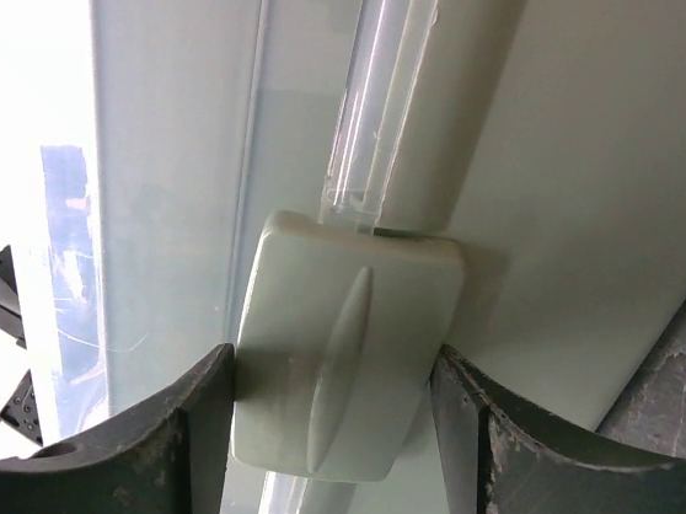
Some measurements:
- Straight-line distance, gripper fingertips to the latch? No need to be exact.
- 2 cm
